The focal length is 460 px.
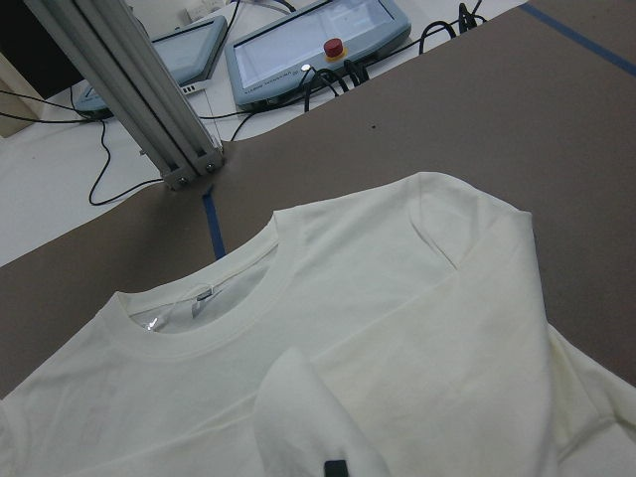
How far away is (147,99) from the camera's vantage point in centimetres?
43.0

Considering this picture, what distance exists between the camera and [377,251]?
14.61 inches

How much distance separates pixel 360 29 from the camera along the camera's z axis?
2.428 ft

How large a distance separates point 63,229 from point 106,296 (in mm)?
356

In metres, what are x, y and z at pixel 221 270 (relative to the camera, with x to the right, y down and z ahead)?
(-0.087, 0.027, 0.413)

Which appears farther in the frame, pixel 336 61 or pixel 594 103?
pixel 336 61

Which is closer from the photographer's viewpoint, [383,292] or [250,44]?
[383,292]

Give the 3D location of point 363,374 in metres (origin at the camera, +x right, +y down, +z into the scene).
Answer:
(0.030, 0.090, 0.312)

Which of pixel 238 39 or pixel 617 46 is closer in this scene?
pixel 617 46

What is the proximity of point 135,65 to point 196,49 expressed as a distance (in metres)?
0.533

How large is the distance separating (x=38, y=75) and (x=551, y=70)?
106.8 cm

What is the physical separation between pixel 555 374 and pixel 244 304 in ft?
0.753

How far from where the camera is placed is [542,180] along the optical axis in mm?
363

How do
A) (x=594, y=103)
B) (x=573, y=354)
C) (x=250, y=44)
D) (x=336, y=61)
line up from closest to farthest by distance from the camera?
(x=573, y=354), (x=594, y=103), (x=336, y=61), (x=250, y=44)

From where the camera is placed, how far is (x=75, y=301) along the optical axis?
454 mm

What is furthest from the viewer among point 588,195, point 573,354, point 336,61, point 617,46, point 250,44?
point 250,44

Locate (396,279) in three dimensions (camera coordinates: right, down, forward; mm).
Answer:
(59, 29, 350)

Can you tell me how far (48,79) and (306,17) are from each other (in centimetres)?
63.7

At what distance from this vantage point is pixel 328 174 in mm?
447

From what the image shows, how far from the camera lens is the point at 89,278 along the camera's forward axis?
1.535 feet

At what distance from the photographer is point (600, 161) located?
0.355m

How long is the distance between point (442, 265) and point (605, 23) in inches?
12.46

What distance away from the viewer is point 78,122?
95.1 cm
